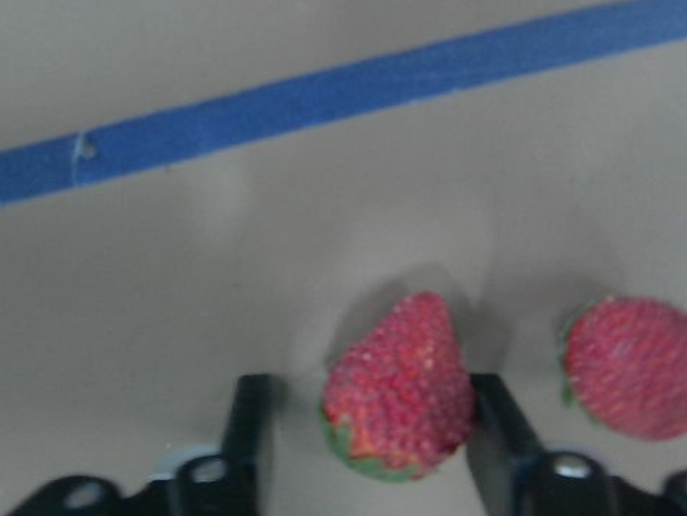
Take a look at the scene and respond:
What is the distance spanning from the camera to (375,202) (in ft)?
0.438

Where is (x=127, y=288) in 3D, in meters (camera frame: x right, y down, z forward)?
(-0.043, 0.006, 0.133)

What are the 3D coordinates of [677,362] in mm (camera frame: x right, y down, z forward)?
(69, 22, 142)

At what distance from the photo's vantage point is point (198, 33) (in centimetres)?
11.2

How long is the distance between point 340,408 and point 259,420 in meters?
0.018

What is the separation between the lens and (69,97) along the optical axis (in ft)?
0.372

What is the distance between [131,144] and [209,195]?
0.66 inches

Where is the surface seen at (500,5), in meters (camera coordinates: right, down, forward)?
(0.028, -0.045, 0.119)

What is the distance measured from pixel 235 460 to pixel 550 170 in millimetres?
83

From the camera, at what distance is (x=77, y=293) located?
132mm

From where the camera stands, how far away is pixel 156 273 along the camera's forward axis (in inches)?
5.22

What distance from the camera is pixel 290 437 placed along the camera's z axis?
160 millimetres

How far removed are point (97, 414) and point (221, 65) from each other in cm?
8.2

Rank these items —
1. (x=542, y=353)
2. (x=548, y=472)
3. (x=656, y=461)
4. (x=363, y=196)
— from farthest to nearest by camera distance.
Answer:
(x=656, y=461) > (x=542, y=353) > (x=363, y=196) > (x=548, y=472)

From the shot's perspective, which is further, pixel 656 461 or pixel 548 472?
pixel 656 461

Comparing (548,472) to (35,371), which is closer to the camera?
(548,472)

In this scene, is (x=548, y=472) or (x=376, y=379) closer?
(x=548, y=472)

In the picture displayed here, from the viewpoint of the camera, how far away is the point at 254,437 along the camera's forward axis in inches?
4.89

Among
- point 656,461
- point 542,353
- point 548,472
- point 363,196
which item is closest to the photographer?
point 548,472

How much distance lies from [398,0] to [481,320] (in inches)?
2.86

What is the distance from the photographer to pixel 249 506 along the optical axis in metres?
0.099

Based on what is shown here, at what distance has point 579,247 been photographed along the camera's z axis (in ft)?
0.486
